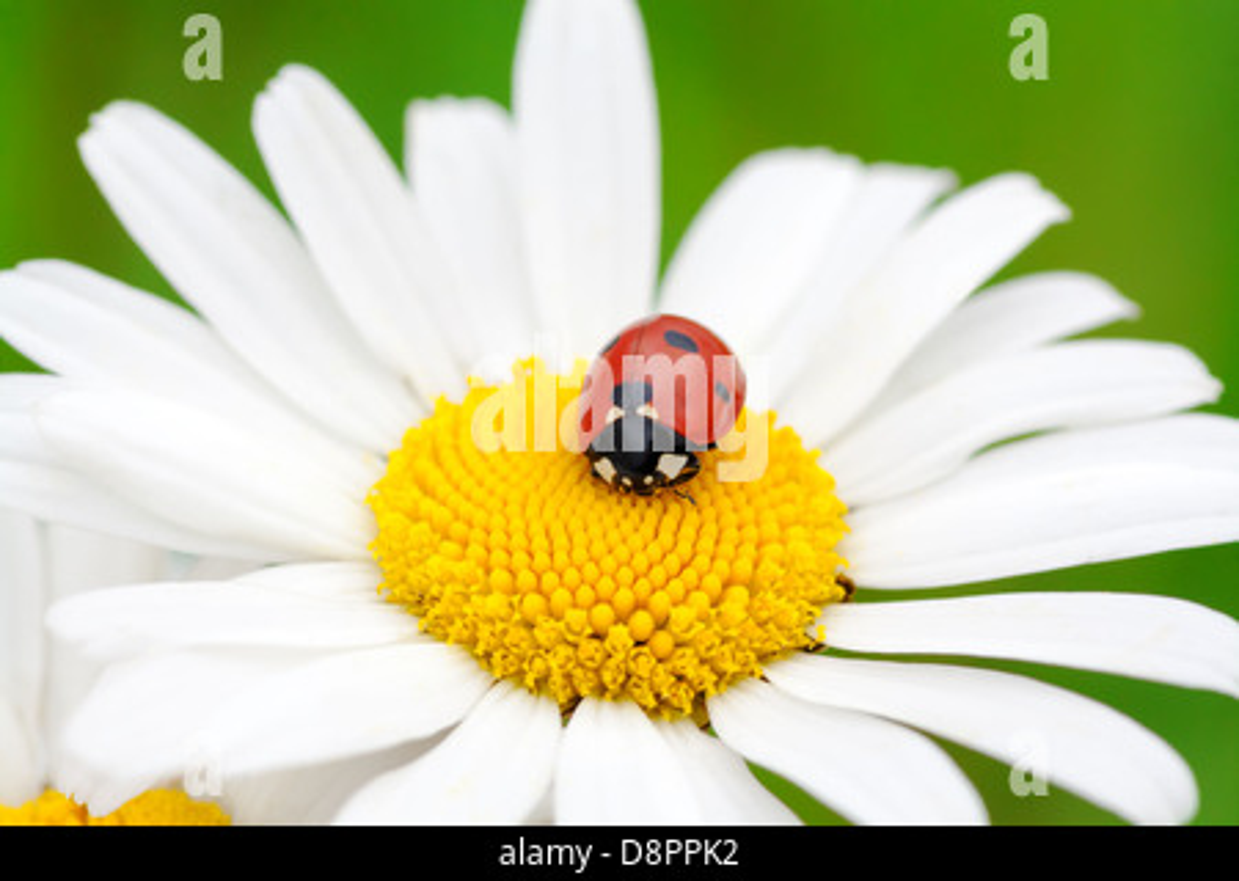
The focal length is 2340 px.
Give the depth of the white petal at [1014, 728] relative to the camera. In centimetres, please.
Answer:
7.4cm.
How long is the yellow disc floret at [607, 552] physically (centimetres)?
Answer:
1.7cm.
